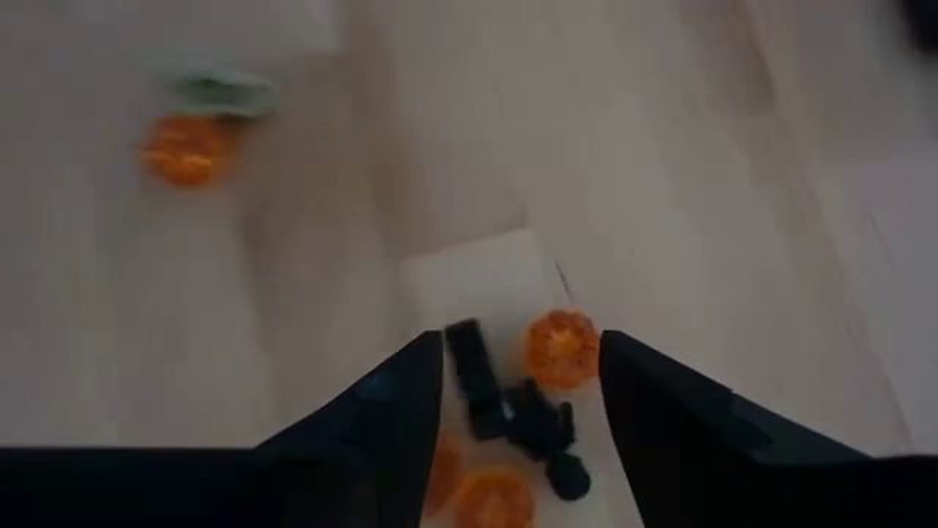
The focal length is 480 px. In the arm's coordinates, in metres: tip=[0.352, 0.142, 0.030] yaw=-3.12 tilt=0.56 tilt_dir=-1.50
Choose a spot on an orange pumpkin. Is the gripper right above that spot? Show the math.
Orange pumpkin: pixel (496, 497)
Spot straight below the gripper: (511, 351)
Error right in the picture ≈ -0.005 m
Error up in the picture ≈ -0.041 m
Picture right, in the arm's axes = (cos(yaw), sin(yaw)) = (cos(-3.12), sin(-3.12)) = (-1.000, -0.022)
Picture up, in the arm's axes = (-sin(yaw), cos(yaw)) = (0.022, -1.000)
Move = error right * picture right + error up * picture up = -0.005 * (-1.000, -0.022) + (-0.041) * (0.022, -1.000) = (0.004, 0.041) m
Target = tip + move = (0.352, 0.142) + (0.004, 0.041) = (0.356, 0.183) m
Length of the move = sqrt(0.004^2 + 0.041^2) = 0.041 m
Lined up (within 0.02 m)? 0.041 >= 0.02, so no
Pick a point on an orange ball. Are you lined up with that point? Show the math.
Orange ball: pixel (562, 338)
Spot straight below the gripper: (511, 351)
Error right in the picture ≈ 0.015 m
Error up in the picture ≈ 0.005 m
Picture right, in the arm's axes = (cos(yaw), sin(yaw)) = (cos(-3.12), sin(-3.12)) = (-1.000, -0.022)
Picture up, in the arm's axes = (-sin(yaw), cos(yaw)) = (0.022, -1.000)
Move = error right * picture right + error up * picture up = 0.015 * (-1.000, -0.022) + 0.005 * (0.022, -1.000) = (-0.015, -0.005) m
Target = tip + move = (0.352, 0.142) + (-0.015, -0.005) = (0.337, 0.137) m
Length of the move = sqrt((-0.015)^2 + (-0.005)^2) = 0.016 m
Lined up (within 0.02 m)? 0.016 < 0.02, so yes
